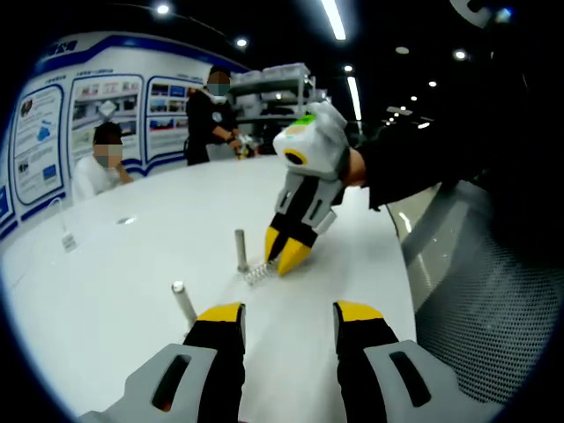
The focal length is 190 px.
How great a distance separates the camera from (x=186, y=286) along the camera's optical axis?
196 mm

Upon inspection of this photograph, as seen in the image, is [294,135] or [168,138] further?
[168,138]

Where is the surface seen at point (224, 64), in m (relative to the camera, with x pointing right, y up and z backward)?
(-1.025, 2.541, -2.234)

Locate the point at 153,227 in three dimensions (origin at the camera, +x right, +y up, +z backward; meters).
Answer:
(-0.279, -0.023, -0.325)

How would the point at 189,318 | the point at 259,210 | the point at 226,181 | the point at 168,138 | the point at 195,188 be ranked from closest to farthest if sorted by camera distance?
the point at 189,318 → the point at 259,210 → the point at 195,188 → the point at 226,181 → the point at 168,138

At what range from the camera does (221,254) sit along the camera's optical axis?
10.50 inches

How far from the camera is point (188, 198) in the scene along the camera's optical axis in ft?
1.64

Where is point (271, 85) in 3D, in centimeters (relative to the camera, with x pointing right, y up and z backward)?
(-20.1, 192.3, -223.8)

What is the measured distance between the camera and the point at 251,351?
0.13 meters

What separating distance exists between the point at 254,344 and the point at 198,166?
115.7 cm

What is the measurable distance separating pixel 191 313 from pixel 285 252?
0.12m

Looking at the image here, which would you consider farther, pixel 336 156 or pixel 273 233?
pixel 273 233

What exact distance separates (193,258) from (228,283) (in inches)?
3.13

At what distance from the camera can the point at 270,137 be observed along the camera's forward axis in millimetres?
2374

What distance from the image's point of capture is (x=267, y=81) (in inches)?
82.67

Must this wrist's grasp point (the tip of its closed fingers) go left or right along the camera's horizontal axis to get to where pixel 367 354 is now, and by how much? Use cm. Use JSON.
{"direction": "right", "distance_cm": 2.7}

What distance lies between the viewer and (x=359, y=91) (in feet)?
11.49

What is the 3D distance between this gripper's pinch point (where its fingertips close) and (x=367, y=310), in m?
0.05

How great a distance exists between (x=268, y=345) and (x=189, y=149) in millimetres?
1589

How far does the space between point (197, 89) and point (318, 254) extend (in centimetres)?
289.9

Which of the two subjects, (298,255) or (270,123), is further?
(270,123)

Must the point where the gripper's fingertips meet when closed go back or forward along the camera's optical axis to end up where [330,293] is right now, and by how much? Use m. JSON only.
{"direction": "forward", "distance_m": 0.088}

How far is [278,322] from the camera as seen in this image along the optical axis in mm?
164

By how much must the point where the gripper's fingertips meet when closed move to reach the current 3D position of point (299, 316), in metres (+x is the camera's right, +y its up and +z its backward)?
(0.010, -0.044, -0.057)

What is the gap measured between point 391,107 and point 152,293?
16.937 ft

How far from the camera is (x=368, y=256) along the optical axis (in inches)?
10.60

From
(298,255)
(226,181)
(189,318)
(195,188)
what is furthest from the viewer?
(226,181)
